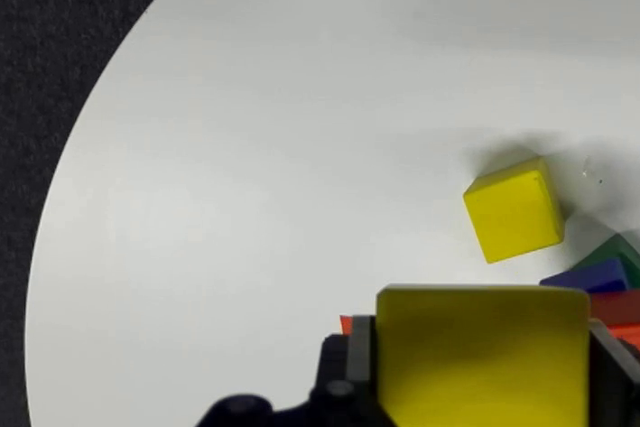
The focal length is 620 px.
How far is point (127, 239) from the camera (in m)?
0.560
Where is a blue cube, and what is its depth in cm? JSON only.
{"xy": [599, 277], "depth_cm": 34.6}
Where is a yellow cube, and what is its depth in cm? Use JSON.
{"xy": [511, 199], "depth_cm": 38.4}
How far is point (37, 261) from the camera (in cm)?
60.7
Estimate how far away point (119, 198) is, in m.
0.548
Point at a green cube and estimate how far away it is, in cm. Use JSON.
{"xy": [639, 266], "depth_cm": 38.0}
